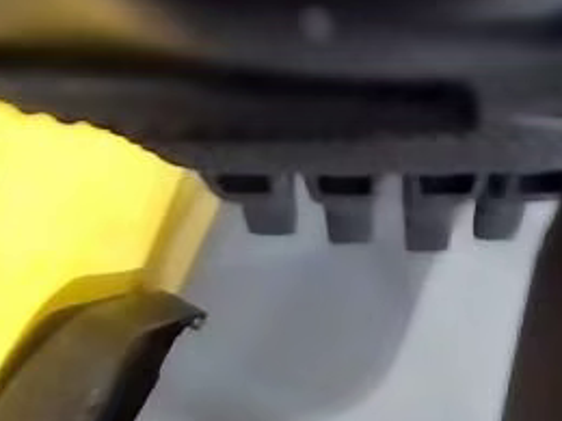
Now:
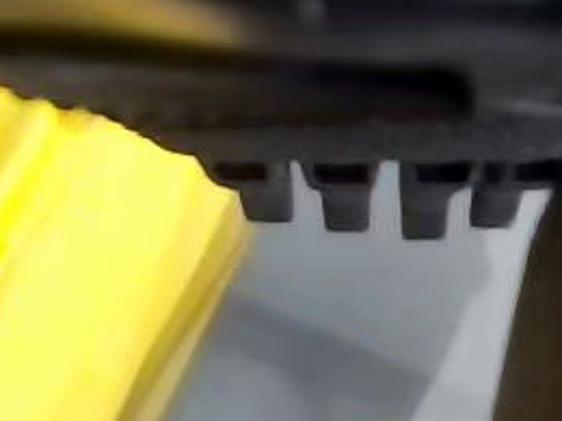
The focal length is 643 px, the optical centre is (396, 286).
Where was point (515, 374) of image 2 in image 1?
on the gripper
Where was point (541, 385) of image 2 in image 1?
on the gripper
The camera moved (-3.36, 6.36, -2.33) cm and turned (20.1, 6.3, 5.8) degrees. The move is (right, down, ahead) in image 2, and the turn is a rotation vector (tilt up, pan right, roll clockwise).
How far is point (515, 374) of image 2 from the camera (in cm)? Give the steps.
Same point in image 1: it moves with the camera, so can't triangulate
Depth ~ 6.5 cm
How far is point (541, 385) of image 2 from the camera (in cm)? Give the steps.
Same point in image 1: it moves with the camera, so can't triangulate
Depth ~ 6.0 cm
